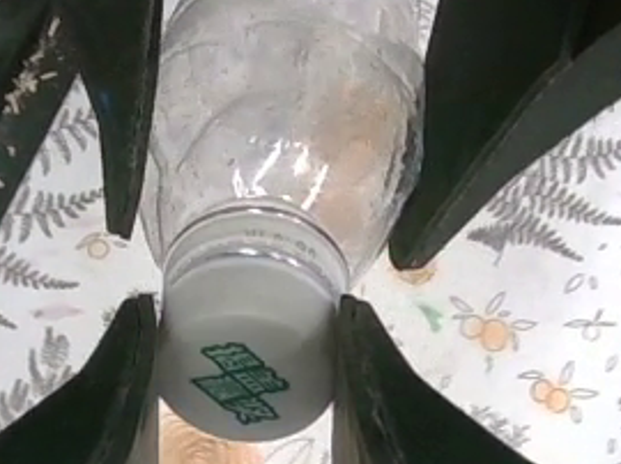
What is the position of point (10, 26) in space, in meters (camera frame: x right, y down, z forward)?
(-0.123, -0.084, 0.362)

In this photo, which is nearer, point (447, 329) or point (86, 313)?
point (86, 313)

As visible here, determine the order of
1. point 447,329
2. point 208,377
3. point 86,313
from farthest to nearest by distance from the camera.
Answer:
point 447,329
point 86,313
point 208,377

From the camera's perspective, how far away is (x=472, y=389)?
1.200ft

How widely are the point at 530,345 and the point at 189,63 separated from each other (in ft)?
0.793

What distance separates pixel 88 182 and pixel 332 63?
0.203 metres

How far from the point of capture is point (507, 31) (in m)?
0.161

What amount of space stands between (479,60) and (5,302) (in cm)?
23.3

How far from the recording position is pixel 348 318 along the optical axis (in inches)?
5.23

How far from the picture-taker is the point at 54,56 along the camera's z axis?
1.212 feet

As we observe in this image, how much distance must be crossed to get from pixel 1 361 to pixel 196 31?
0.673 ft

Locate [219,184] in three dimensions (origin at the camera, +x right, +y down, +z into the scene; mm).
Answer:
(-16, -8, 157)

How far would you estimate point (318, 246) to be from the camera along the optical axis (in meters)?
0.150

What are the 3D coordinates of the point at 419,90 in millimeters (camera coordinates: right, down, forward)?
(22, -29, 189)

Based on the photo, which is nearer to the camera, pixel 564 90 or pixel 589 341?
pixel 564 90

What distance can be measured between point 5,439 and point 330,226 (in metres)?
0.083

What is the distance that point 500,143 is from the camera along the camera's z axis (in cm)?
16.1

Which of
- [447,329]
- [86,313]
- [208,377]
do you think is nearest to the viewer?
[208,377]

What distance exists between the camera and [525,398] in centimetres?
36.9

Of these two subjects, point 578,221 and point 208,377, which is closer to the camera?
point 208,377

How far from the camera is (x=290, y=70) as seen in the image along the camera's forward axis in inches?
6.62

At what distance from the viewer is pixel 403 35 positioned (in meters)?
0.193

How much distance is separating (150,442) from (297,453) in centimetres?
26.5
